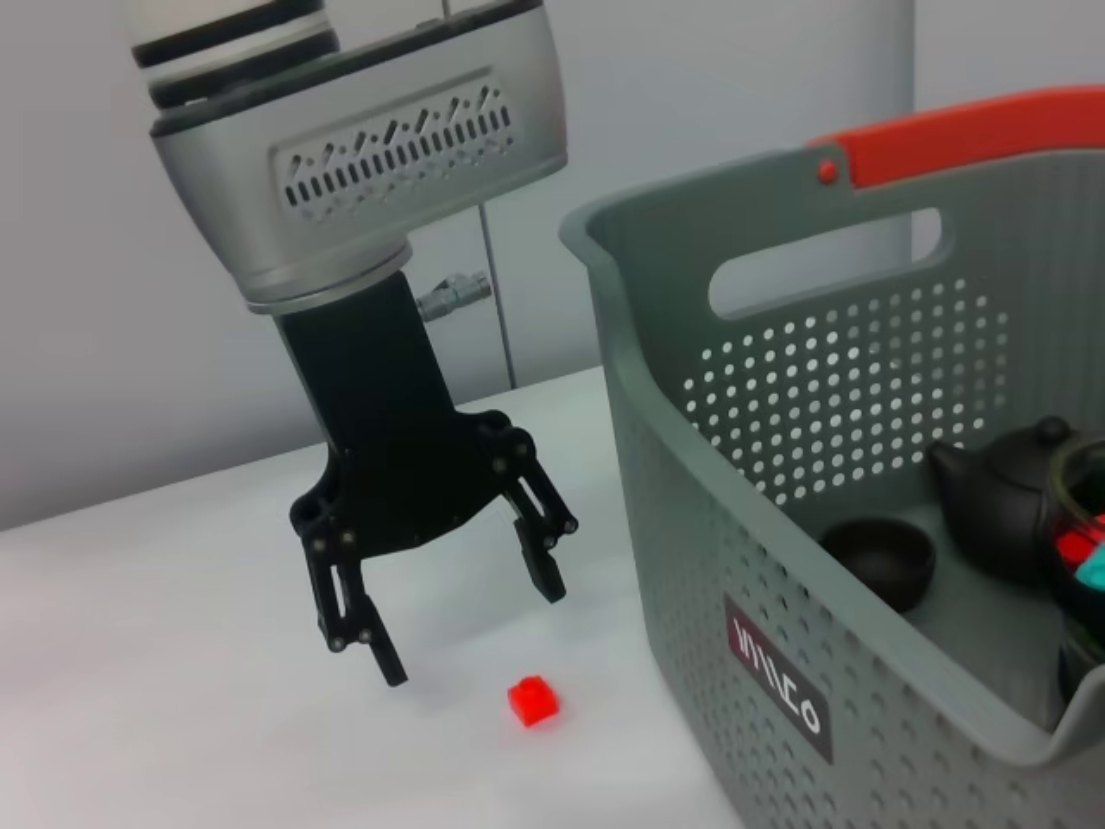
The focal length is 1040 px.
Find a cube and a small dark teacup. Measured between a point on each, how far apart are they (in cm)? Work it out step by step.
Cube: pixel (534, 702), depth: about 42.7 cm
Small dark teacup: pixel (876, 555), depth: about 46.4 cm
Offset in the image plane: about 16.0 cm
Depth offset = 46.4 - 42.7 = 3.7 cm
Distance = sqrt(offset in the image plane^2 + depth offset^2) = sqrt(16.0^2 + 3.7^2) = 16.4 cm
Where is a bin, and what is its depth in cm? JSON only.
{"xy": [814, 517], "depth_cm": 49.2}
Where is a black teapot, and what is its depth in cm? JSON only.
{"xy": [1019, 475], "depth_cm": 44.6}
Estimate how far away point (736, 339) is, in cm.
43.7
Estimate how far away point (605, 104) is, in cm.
67.0
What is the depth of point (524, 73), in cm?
29.4
